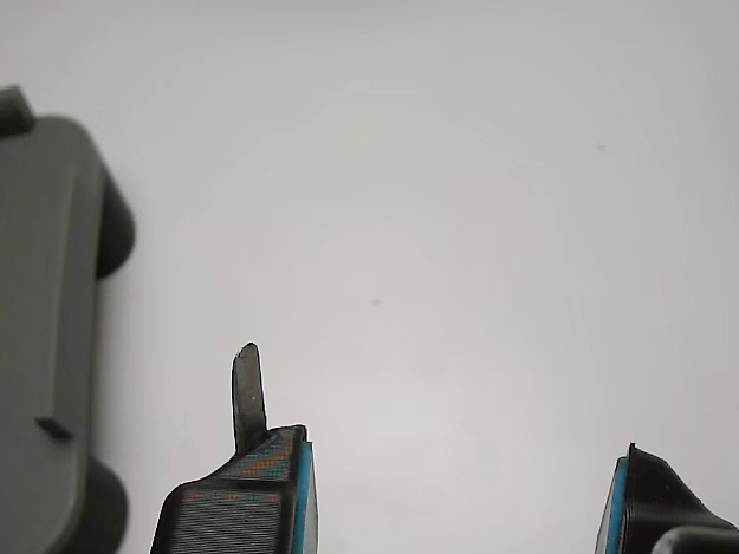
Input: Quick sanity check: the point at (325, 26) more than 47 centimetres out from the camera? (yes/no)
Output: No
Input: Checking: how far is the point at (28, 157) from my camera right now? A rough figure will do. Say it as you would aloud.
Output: Twenty-eight centimetres
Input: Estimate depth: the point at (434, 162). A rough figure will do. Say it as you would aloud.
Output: Thirty-three centimetres
